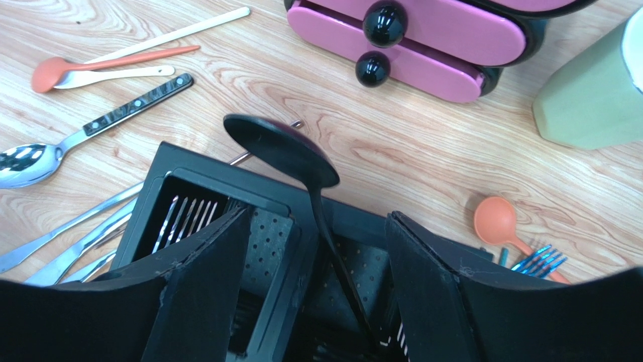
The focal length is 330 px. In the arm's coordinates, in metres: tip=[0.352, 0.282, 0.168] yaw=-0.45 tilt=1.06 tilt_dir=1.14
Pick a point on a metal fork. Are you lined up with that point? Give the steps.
Metal fork: pixel (541, 263)
Spot straight below the gripper: (317, 219)
Error right in the picture ~ 0.186 m
Error up in the picture ~ -0.032 m
Picture right, in the arm's axes = (cos(yaw), sin(yaw)) = (cos(-0.45), sin(-0.45)) = (0.900, -0.435)
Picture up, in the arm's axes = (-sin(yaw), cos(yaw)) = (0.435, 0.900)
Move = error right * picture right + error up * picture up = 0.186 * (0.900, -0.435) + (-0.032) * (0.435, 0.900) = (0.153, -0.110) m
Goal = tip + move = (0.352, 0.282) + (0.153, -0.110) = (0.505, 0.172) m
Distance to move = sqrt(0.153**2 + (-0.110)**2) = 0.188 m
Lined up (within 0.02 m)? 0.188 >= 0.02, so no
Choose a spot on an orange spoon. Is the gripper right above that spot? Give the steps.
Orange spoon: pixel (494, 216)
Spot straight below the gripper: (317, 219)
Error right in the picture ~ 0.148 m
Error up in the picture ~ 0.007 m
Picture right, in the arm's axes = (cos(yaw), sin(yaw)) = (cos(-0.45), sin(-0.45)) = (0.900, -0.435)
Picture up, in the arm's axes = (-sin(yaw), cos(yaw)) = (0.435, 0.900)
Move = error right * picture right + error up * picture up = 0.148 * (0.900, -0.435) + 0.007 * (0.435, 0.900) = (0.136, -0.058) m
Goal = tip + move = (0.352, 0.282) + (0.136, -0.058) = (0.488, 0.224) m
Distance to move = sqrt(0.136**2 + (-0.058)**2) = 0.148 m
Lined up (within 0.02 m)? 0.148 >= 0.02, so no
